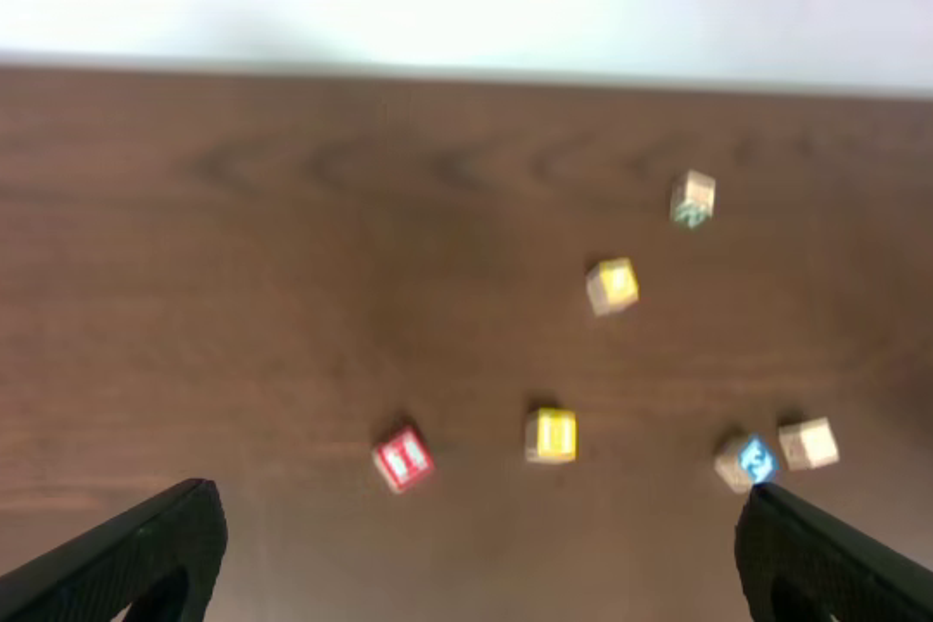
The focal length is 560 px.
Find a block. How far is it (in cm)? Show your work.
Position in the image: (612, 279)
Edge pixels: (587, 292), (636, 280)
Size in pixels = √((636 - 587)² + (292 - 280)²) = 50 px
Real size ≈ 4.2 cm
Depth = focal length × real size / size in pixels = 560 × 4.2 / 50 = 47.0 cm
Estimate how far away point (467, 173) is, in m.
0.511
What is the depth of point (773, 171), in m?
0.608
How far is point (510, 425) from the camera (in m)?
0.443
